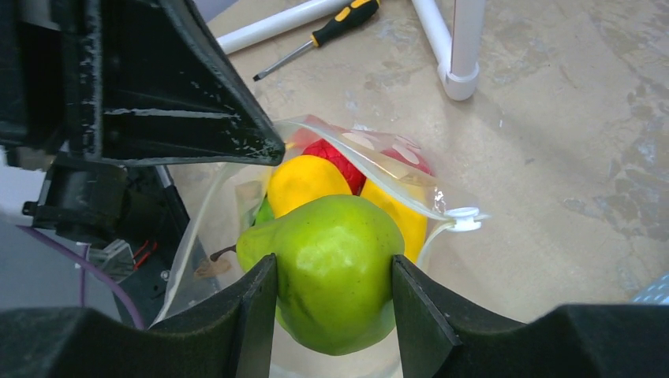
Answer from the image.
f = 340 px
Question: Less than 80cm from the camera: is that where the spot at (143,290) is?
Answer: Yep

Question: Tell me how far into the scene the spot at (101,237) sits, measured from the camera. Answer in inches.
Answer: The camera sees the spot at (101,237) at a depth of 13.9in.

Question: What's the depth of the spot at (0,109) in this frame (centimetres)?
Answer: From the lens, the spot at (0,109) is about 10.0cm away.

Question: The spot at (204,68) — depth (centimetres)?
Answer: From the viewpoint of this photo, the spot at (204,68) is 13.1cm away.

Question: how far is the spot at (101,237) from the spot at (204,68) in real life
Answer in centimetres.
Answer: The distance separating the spot at (204,68) and the spot at (101,237) is roughly 31.2cm.

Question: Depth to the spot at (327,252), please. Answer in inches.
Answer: From the lens, the spot at (327,252) is about 5.3in away.

